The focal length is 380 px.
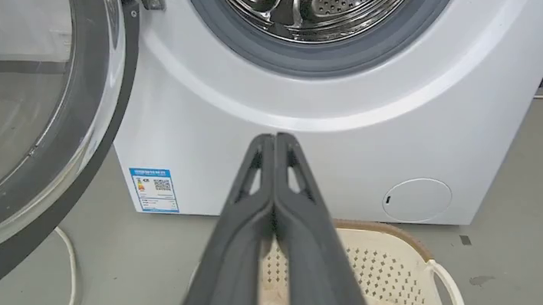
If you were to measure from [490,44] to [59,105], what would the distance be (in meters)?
0.488

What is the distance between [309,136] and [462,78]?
0.221 metres

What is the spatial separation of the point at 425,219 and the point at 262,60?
0.407m

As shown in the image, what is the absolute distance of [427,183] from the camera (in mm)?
600

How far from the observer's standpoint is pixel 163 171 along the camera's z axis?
621 mm

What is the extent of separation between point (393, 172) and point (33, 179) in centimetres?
47.4

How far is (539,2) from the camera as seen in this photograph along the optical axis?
39.9cm

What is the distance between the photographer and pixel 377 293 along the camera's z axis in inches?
22.27

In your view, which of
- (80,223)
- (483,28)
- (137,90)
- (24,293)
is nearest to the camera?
(483,28)

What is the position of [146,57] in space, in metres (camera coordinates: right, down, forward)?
(-0.164, -0.125, 0.488)

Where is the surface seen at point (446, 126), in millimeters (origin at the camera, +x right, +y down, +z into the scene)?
(248, -37, 522)

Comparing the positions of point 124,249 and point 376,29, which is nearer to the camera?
point 376,29

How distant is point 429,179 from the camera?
1.950ft

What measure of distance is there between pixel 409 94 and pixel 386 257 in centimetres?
23.1

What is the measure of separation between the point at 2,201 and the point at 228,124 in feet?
0.965

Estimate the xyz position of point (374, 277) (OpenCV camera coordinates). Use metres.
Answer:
(0.150, 0.183, 0.557)

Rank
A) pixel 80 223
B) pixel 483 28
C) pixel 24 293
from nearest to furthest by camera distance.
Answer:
pixel 483 28 → pixel 24 293 → pixel 80 223

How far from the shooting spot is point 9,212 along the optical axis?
0.950ft

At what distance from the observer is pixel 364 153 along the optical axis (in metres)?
0.566

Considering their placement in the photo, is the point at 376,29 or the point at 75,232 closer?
the point at 376,29

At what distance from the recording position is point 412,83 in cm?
50.0

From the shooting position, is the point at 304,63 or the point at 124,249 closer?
the point at 304,63

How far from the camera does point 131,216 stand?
728 millimetres
